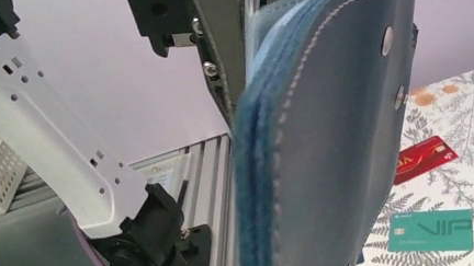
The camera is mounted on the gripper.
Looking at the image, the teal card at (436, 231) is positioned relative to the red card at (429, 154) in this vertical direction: down.
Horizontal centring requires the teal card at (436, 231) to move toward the left.
